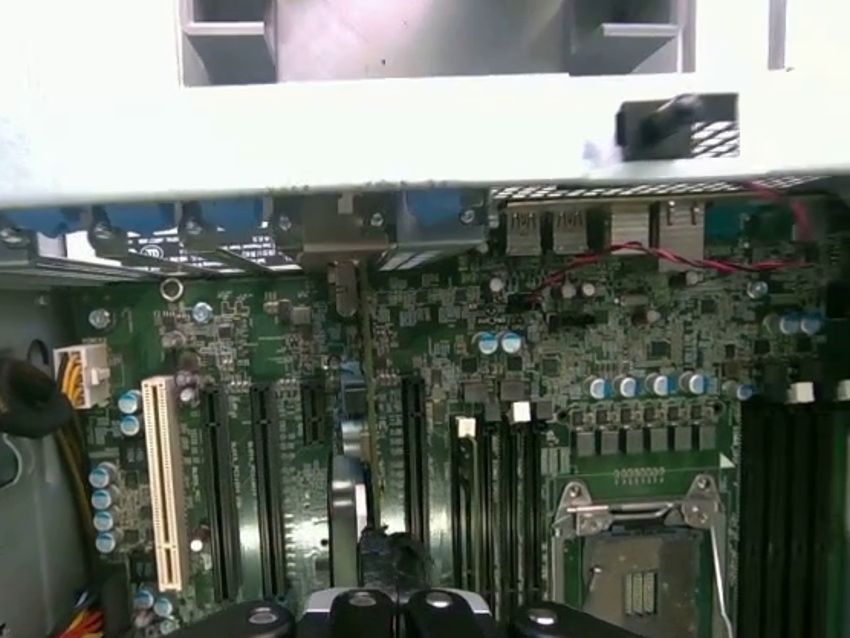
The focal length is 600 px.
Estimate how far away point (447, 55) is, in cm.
24.9
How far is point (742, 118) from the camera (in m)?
0.095
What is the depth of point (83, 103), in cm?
9.1
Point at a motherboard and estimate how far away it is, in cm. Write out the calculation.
Position in the image: (529, 401)
Endpoints: (106, 404), (742, 433)
Size in pixels = √((742 − 106)² + (433 − 404)²) = 637 px
True size ≈ 26.8 cm
Depth = focal length × true size ÷ size in pixels = 600 × 26.8 ÷ 637 = 25.2 cm
